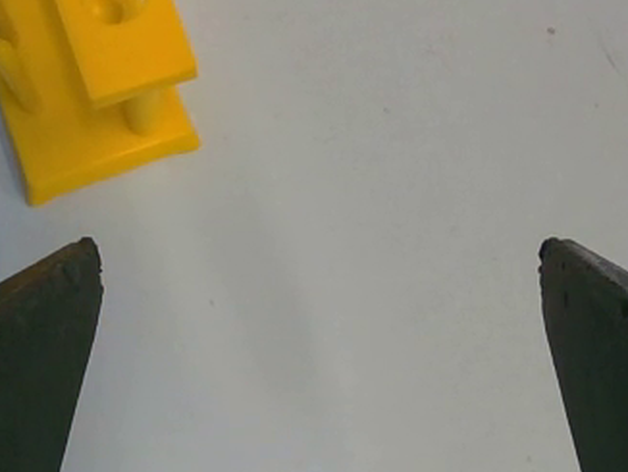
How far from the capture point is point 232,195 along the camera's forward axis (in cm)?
34.5

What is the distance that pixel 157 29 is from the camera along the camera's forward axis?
0.257m

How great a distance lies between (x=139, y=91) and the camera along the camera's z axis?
256 millimetres

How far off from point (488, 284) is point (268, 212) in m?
0.110

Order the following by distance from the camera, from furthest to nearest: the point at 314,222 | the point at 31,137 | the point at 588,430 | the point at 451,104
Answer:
the point at 451,104 > the point at 314,222 > the point at 31,137 > the point at 588,430

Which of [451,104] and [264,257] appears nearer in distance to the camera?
[264,257]

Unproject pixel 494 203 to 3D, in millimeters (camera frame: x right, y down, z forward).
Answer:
(89, -16, 368)

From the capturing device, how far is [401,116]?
14.45 inches

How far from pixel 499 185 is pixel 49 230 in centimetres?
21.2

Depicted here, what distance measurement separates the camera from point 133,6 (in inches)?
10.32

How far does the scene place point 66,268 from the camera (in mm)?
133

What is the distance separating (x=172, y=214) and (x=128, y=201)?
0.020 m

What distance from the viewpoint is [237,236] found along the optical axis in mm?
343

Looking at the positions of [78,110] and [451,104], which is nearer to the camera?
[78,110]

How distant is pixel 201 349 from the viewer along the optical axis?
1.088 feet

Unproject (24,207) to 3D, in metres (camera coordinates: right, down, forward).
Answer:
(-0.125, -0.013, 0.328)

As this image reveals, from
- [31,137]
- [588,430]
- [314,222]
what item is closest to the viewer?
[588,430]

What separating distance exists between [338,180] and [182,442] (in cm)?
13.5

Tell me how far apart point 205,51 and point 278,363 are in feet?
0.489

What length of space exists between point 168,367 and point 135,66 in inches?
5.33

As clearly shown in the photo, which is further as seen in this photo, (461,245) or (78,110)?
(461,245)

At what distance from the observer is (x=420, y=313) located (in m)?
0.353

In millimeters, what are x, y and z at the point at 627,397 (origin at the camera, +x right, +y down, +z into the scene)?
(45, 23, 108)
